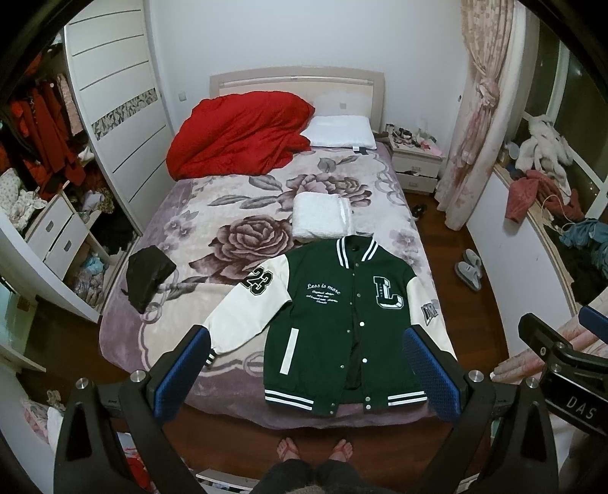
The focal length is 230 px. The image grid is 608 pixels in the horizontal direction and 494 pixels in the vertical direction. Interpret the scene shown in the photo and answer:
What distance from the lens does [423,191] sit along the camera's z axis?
2122mm

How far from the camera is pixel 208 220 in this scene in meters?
1.08

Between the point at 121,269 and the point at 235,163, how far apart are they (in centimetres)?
137.1

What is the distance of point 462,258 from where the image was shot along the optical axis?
5.701 feet

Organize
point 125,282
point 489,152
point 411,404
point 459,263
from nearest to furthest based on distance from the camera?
point 411,404 → point 125,282 → point 489,152 → point 459,263

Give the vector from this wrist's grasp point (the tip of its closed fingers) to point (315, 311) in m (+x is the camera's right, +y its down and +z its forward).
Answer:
(0.040, 0.149, 0.687)

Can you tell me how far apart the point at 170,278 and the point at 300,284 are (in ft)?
1.81

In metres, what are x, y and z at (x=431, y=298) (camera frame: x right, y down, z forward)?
(0.540, 0.166, 0.886)

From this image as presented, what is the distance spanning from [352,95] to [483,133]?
1.08 metres

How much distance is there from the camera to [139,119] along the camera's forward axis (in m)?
1.32

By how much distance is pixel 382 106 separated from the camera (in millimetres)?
1551

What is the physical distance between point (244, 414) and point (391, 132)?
2225mm

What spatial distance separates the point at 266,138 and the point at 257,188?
0.37 m

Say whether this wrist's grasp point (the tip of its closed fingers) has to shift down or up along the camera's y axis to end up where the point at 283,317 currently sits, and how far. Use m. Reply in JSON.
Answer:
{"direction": "down", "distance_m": 0.163}

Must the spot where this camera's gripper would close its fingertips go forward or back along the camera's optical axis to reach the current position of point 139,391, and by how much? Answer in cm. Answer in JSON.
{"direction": "back", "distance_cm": 6.9}

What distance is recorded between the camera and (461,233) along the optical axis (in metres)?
1.91

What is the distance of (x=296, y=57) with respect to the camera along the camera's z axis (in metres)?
1.32

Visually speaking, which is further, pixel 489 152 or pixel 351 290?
pixel 489 152

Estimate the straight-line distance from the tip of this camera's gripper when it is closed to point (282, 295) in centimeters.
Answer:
71.0

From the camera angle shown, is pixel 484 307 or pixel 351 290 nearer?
pixel 351 290

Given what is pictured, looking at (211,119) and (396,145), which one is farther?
(396,145)

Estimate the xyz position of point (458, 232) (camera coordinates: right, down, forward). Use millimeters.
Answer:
(1496, -264, 1914)

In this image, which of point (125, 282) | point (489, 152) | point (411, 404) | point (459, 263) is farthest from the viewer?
point (459, 263)

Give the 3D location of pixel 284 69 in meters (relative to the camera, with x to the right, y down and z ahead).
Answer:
(-0.154, -1.480, 1.374)

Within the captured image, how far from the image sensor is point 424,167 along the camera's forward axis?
1.85 m

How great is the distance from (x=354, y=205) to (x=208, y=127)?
102.7cm

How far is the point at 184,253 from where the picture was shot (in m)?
0.96
